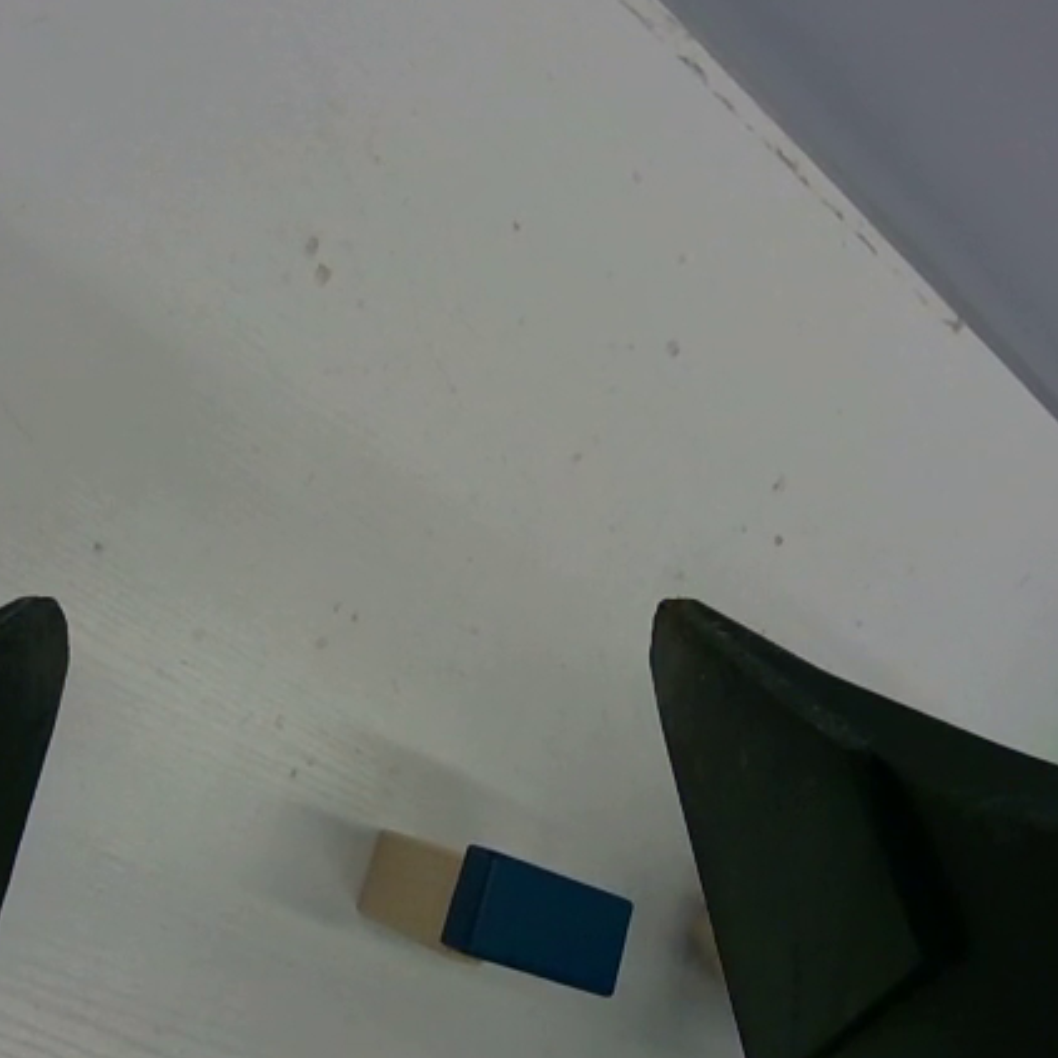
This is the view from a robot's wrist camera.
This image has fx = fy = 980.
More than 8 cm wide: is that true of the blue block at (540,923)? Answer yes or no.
No.
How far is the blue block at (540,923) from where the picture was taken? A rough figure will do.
Approximately 12 in.
